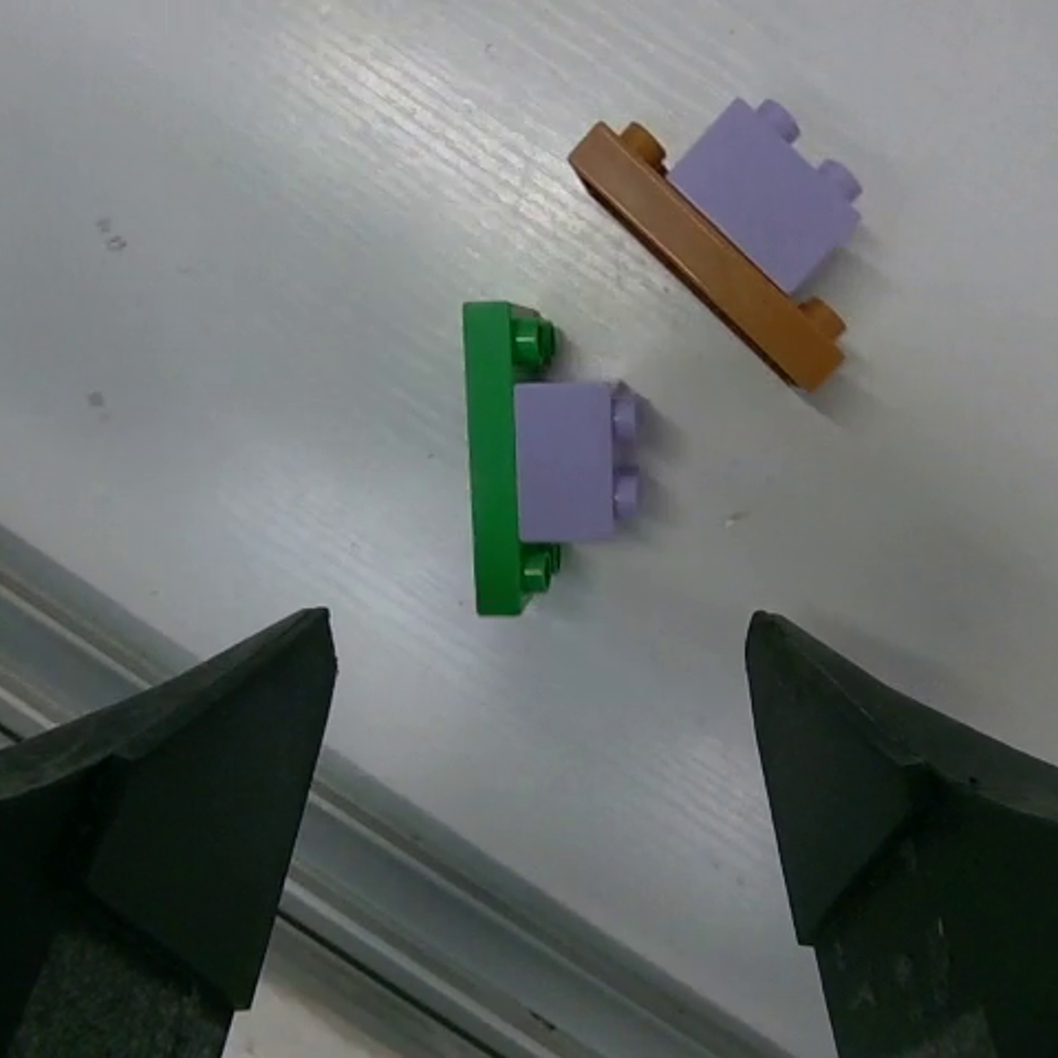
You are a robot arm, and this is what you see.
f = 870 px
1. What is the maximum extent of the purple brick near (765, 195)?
3.2 centimetres.
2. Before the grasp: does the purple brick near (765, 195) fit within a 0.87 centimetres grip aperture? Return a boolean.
False
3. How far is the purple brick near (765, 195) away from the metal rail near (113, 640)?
19.9 centimetres.
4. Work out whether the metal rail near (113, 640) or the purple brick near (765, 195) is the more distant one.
The metal rail.
